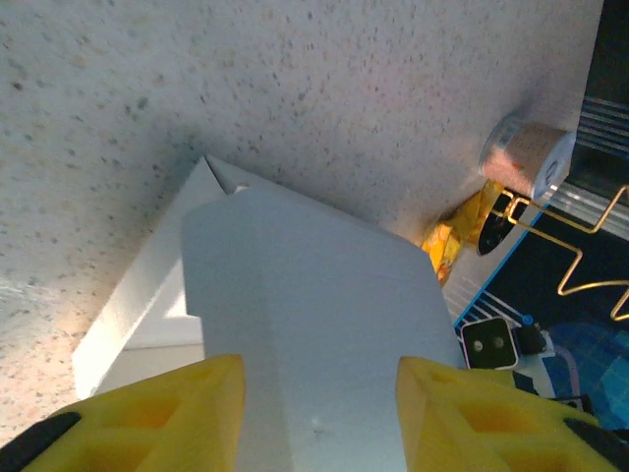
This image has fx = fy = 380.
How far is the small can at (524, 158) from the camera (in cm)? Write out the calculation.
Real size ≈ 7.0 cm
Endpoints: (516, 190), (535, 122)
Size in pixels = √((535 − 516)² + (190 − 122)²) = 71 px
Depth = focal length × real size / size in pixels = 380 × 7.0 / 71 = 37.5 cm
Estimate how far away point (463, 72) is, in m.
0.305
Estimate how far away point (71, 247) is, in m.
0.166
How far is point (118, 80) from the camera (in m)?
0.145
